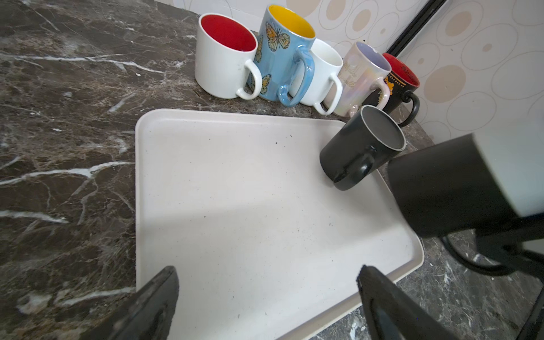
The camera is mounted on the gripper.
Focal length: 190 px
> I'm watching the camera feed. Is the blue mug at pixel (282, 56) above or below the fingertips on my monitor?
above
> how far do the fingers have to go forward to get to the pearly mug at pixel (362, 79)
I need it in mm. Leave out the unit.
331
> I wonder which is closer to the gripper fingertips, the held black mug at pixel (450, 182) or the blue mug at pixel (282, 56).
held black mug
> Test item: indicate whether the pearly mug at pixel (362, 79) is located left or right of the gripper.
right
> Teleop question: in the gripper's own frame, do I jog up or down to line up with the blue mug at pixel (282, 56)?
up
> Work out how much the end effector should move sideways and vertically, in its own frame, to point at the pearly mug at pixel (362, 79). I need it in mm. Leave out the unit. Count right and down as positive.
180, -70
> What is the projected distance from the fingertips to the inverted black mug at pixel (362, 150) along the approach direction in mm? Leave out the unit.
184
